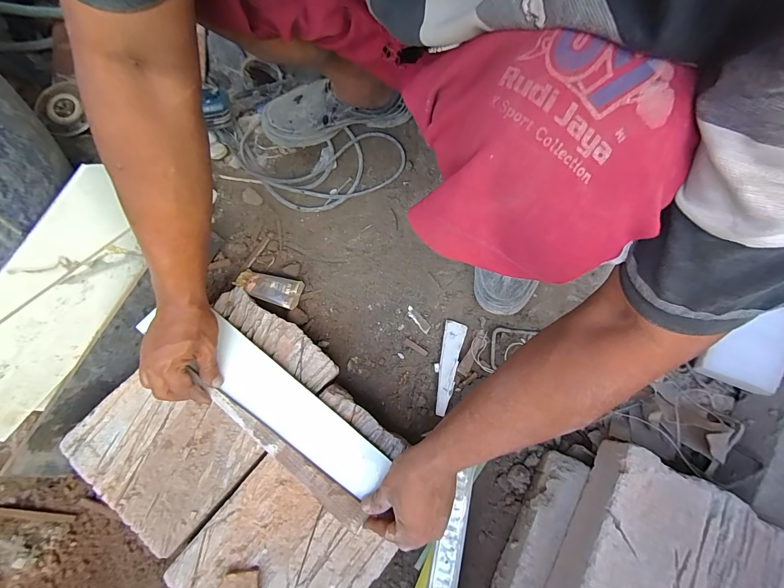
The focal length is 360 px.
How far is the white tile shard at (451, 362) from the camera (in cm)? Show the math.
Opposite edges: (457, 322), (440, 417)
Actual size ≈ 15.1 cm
Apparent size = sqrt((457 - 440)^2 + (417 - 322)^2) = 97 px
Depth = focal length * actual size / apparent size = 360 * 15.1 / 97 = 56.0 cm
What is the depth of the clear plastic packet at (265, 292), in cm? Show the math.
Opposite edges: (237, 276), (300, 298)
Actual size ≈ 10.7 cm
Apparent size = sqrt((300 - 237)^2 + (298 - 276)^2) = 67 px
Depth = focal length * actual size / apparent size = 360 * 10.7 / 67 = 57.5 cm
